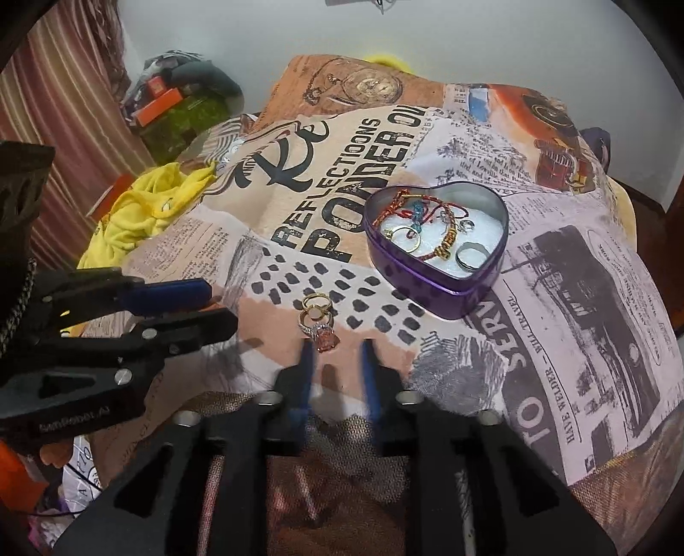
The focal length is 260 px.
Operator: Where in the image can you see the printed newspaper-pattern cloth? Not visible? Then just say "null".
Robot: <556, 300>
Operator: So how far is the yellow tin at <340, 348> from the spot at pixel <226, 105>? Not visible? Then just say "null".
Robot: null
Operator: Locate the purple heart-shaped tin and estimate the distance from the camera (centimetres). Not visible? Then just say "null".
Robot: <432, 278>, 13.3 centimetres
